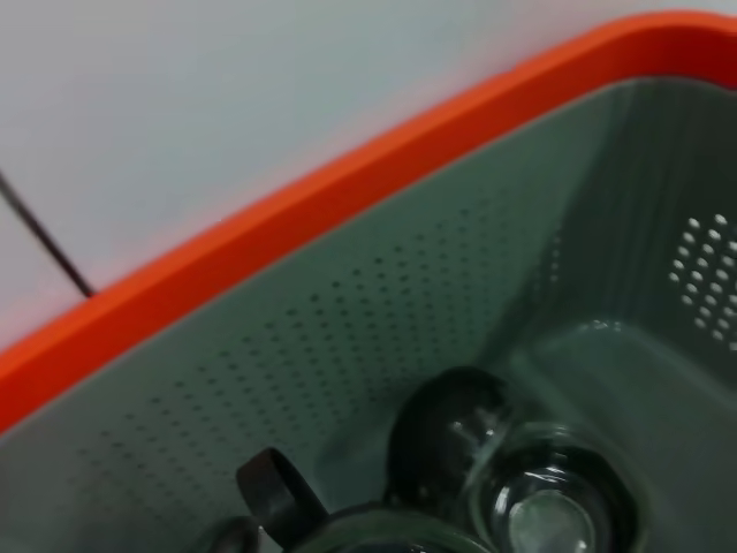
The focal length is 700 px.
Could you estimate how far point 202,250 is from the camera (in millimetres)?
229

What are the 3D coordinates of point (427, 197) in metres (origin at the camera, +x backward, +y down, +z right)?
(-0.268, -0.032, 0.026)

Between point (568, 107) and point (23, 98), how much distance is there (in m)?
0.192

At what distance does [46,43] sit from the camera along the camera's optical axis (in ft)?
0.566

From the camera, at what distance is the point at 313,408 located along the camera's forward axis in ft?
1.066

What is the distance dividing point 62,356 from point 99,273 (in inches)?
1.12

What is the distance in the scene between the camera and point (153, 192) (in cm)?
21.4

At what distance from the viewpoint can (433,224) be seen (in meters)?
0.281

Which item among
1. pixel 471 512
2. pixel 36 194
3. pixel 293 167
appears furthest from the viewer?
pixel 471 512

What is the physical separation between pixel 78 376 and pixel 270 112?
105 millimetres

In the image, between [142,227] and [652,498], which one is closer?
[142,227]

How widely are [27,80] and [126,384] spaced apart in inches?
4.34

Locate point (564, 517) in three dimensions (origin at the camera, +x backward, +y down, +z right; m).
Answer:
(-0.328, 0.110, 0.095)

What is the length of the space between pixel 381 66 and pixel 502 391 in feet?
0.554

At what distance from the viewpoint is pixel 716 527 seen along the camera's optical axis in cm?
32.9

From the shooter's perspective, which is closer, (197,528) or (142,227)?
(142,227)

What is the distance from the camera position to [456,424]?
0.319m

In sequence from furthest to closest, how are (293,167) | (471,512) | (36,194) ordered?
(471,512) > (293,167) > (36,194)

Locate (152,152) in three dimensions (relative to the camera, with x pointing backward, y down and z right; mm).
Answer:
(-206, -37, -61)

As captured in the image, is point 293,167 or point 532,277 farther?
point 532,277

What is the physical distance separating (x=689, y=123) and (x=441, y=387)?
15.5 centimetres

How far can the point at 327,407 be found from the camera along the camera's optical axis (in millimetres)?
332

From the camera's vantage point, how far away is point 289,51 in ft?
0.687
